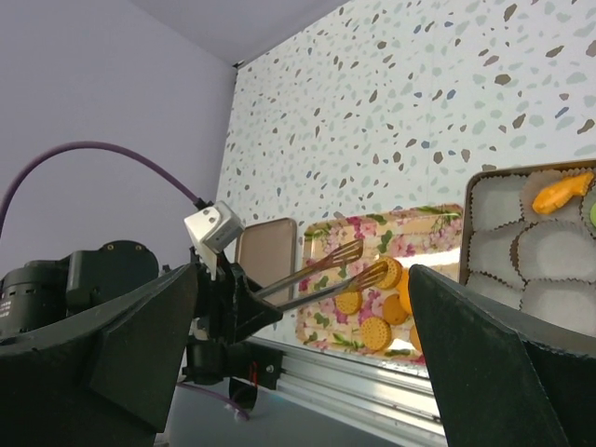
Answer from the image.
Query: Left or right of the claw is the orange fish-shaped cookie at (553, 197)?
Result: Right
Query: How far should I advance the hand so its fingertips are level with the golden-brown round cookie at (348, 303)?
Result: Approximately 19.5 cm
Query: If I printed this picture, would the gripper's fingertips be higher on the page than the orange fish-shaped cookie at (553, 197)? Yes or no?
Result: No
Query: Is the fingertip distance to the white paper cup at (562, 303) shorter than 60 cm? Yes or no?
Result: Yes
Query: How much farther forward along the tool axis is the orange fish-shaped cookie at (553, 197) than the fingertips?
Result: Approximately 19.6 cm
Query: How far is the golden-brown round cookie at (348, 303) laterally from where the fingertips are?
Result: 6.9 cm to the right
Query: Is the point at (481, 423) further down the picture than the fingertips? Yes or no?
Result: Yes
